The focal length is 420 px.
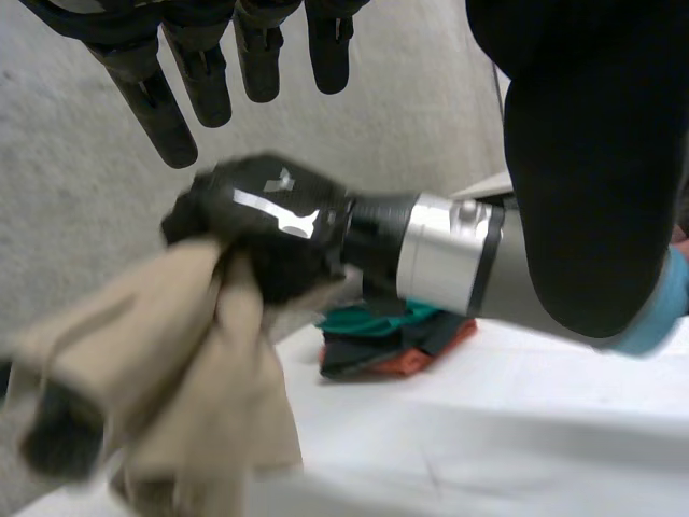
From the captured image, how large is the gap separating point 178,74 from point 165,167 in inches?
7.50

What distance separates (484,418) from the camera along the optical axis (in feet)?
1.64

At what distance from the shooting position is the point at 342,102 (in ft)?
4.04

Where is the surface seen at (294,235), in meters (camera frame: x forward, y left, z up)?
(0.258, 0.031, 0.016)

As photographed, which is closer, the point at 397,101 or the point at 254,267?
the point at 254,267

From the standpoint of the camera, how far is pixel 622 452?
1.301ft

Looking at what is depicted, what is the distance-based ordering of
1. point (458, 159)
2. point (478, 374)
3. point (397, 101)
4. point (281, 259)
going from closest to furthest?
point (281, 259), point (478, 374), point (397, 101), point (458, 159)

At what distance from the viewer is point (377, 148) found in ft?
4.48

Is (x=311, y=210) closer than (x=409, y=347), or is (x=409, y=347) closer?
(x=311, y=210)

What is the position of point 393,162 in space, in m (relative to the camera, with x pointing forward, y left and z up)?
(1.443, -0.163, 0.342)

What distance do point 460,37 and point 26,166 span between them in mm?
2001

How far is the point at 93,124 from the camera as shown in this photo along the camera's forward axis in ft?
2.23

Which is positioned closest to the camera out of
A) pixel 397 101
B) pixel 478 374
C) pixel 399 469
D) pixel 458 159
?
pixel 399 469

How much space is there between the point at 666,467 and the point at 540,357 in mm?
238

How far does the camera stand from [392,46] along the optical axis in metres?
1.49

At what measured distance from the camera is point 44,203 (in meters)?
0.62

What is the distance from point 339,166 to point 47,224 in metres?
0.75

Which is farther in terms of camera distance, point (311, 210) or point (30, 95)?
point (30, 95)

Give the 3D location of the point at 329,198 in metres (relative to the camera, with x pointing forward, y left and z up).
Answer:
(0.278, 0.010, 0.042)

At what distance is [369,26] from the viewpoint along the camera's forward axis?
1381 millimetres

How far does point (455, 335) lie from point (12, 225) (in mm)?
675

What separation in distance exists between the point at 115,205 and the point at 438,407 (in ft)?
1.96

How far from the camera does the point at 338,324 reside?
69.0 cm
